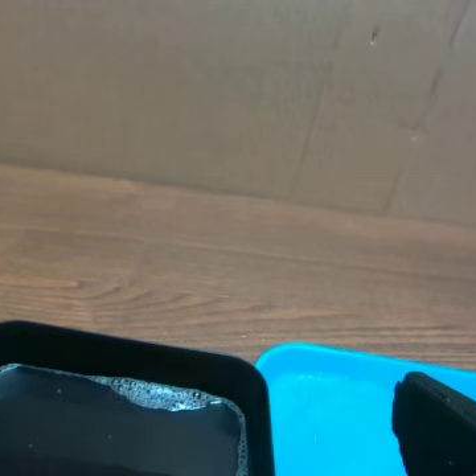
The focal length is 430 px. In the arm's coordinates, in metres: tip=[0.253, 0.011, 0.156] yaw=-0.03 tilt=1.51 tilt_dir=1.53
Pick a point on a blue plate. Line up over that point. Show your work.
Blue plate: at (332, 385)
Where the gripper would land: below the image
Gap right in the image ≈ 0.137 m
Gap up in the image ≈ 0.163 m
Image right, in the arm's axes = (cos(yaw), sin(yaw)) = (cos(-0.03), sin(-0.03)) = (1.000, -0.030)
Image up, in the arm's axes = (-sin(yaw), cos(yaw)) = (0.030, 1.000)
Move = gap right × image right + gap up × image up = 0.137 × (1.000, -0.030) + 0.163 × (0.030, 1.000) = (0.142, 0.159) m
Target = tip + move = (0.253, 0.011) + (0.142, 0.159) = (0.395, 0.170) m
Length of the move = √(0.142² + 0.159²) = 0.213 m
Already lined up (within 0.02 m)? 0.213 ≥ 0.02, so no
